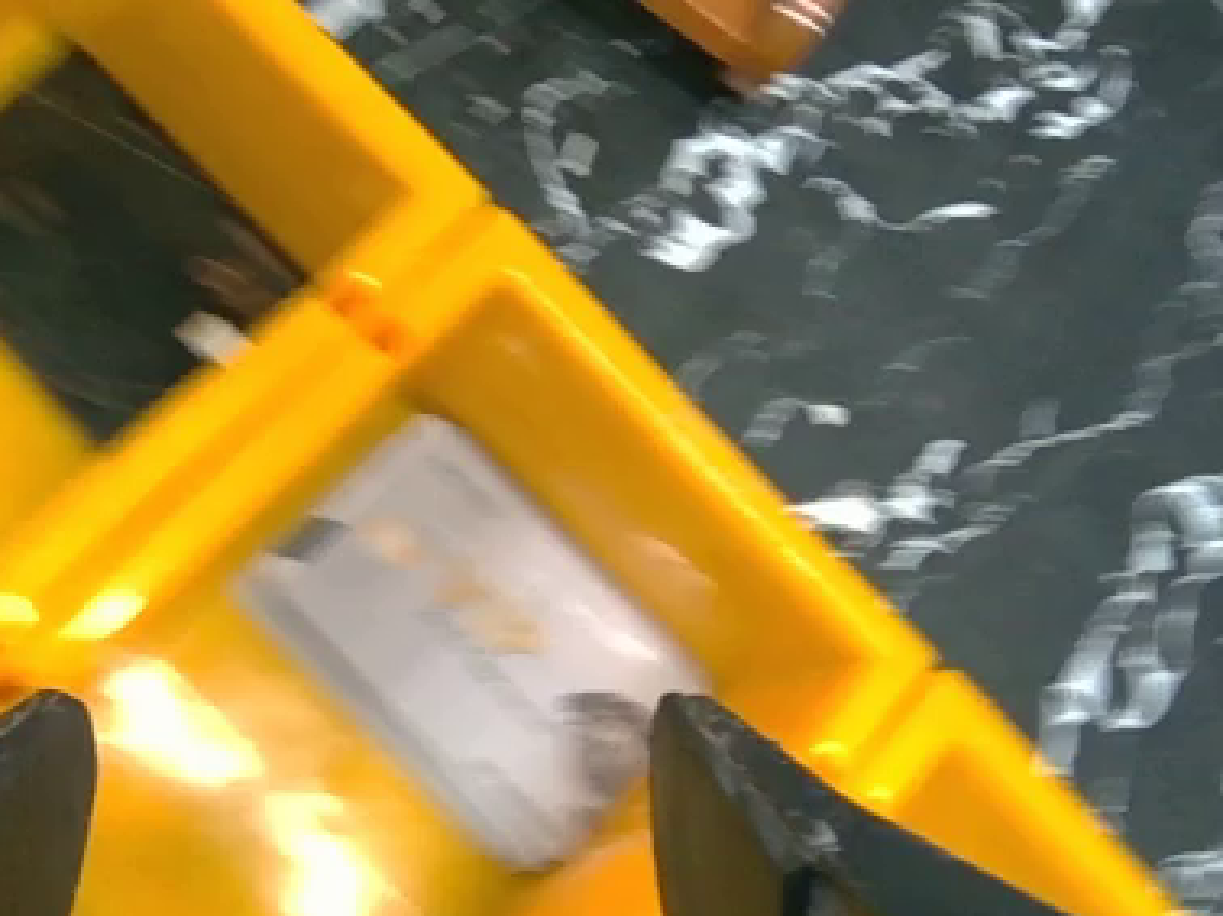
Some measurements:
Swiping on a touchscreen showing this image from the silvery-grey credit card at pixel (473, 626) straight over to the dark credit card at pixel (98, 254), would the swipe go right or left?
[A] left
[B] right
[A] left

Which of the two gets the smaller horizontal pixel coordinate, the silvery-grey credit card at pixel (473, 626) or the dark credit card at pixel (98, 254)?
[A] the silvery-grey credit card
[B] the dark credit card
[B] the dark credit card

